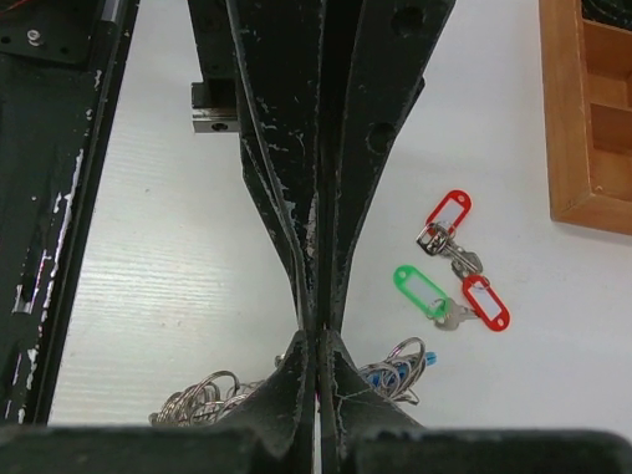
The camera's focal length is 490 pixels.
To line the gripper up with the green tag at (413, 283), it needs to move seven centimetres right.
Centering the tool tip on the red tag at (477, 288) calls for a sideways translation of twelve centimetres right.
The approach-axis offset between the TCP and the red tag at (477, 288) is fifteen centimetres.
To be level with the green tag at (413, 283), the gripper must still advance fifteen centimetres.
